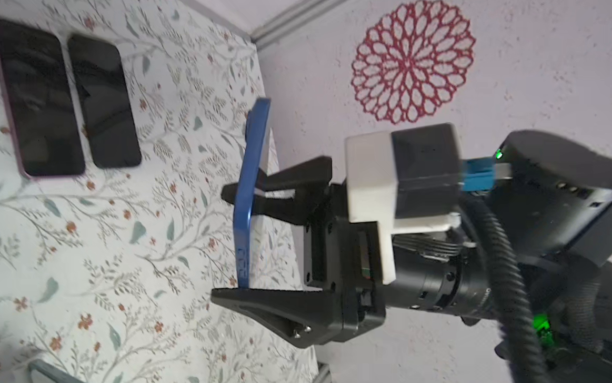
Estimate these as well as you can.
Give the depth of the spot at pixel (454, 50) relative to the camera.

76.8 cm

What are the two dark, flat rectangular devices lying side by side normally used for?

Making calls and using apps

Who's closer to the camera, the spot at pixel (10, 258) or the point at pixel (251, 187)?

the point at pixel (251, 187)

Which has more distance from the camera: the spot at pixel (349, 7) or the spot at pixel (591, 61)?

the spot at pixel (349, 7)

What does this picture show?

A black robotic gripper holds a thin blue object over a floral-print surface with two dark smartphones lying on it.

